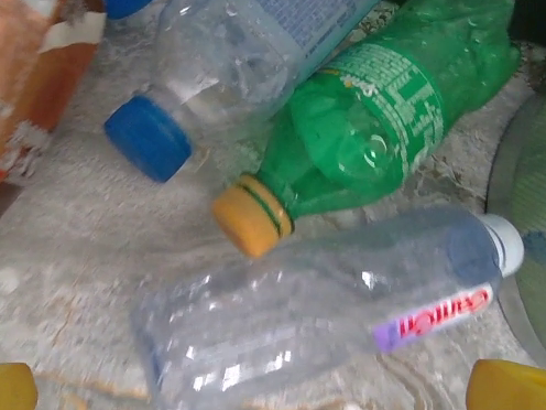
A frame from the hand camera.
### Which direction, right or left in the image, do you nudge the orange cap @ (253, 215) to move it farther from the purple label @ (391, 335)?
left

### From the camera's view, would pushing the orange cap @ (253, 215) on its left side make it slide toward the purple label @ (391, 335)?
yes

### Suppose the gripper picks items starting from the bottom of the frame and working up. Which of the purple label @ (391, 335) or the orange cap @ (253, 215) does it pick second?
the orange cap

